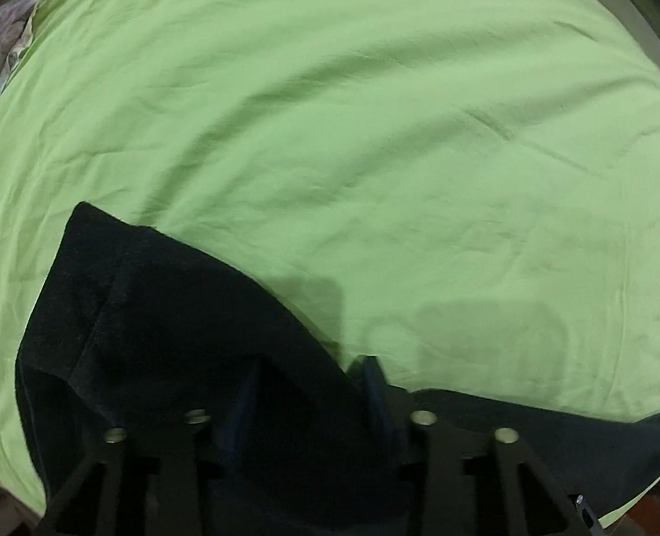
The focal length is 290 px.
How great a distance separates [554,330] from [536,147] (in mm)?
117

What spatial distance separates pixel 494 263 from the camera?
14.8 cm

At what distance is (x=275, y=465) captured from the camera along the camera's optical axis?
108 millimetres

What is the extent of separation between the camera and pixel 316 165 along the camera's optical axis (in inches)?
5.61

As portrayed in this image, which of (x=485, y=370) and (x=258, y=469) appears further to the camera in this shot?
(x=485, y=370)

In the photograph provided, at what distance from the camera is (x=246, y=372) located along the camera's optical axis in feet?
0.39

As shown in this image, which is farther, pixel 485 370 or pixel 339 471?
pixel 485 370

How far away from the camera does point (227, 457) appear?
0.212 ft

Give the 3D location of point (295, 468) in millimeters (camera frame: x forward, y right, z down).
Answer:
(108, -15, 92)

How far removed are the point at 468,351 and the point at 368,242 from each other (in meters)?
0.09

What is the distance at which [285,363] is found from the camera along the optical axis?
12.8 cm

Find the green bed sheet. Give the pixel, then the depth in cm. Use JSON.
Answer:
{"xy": [363, 139], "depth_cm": 14.3}

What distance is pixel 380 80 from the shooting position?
14.5 centimetres

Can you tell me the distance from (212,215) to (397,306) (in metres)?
0.11

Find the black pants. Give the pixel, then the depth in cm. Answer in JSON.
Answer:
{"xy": [187, 329], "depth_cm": 12.7}

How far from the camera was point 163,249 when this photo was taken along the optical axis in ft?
0.45

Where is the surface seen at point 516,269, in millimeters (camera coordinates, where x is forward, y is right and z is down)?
(147, 113, -1)

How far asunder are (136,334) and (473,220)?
7.58 inches
